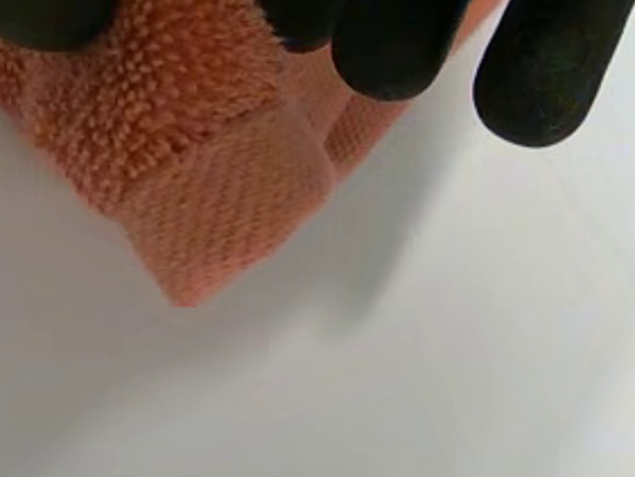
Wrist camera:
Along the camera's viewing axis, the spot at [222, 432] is 150 mm out.
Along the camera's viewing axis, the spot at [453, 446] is 172 mm out.
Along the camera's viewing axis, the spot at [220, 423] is 150 mm out.
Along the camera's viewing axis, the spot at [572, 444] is 187 mm out.
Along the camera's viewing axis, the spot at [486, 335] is 183 mm out.
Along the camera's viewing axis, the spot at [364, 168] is 177 mm out.
